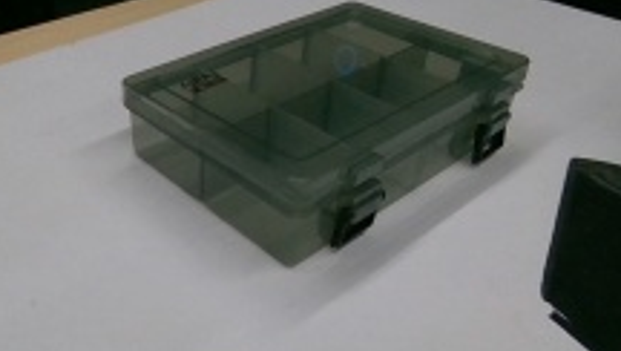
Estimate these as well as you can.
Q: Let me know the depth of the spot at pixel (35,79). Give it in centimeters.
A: It's 41.0 cm away.
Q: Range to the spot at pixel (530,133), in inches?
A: Looks like 16.4 in.
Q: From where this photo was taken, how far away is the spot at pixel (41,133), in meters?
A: I'd estimate 0.357 m.
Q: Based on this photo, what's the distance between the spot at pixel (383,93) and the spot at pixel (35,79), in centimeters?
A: Just about 23.5 cm.
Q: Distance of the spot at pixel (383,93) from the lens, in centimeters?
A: The camera is 39.4 cm from the spot at pixel (383,93).
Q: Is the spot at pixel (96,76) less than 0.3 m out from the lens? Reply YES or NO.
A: NO.
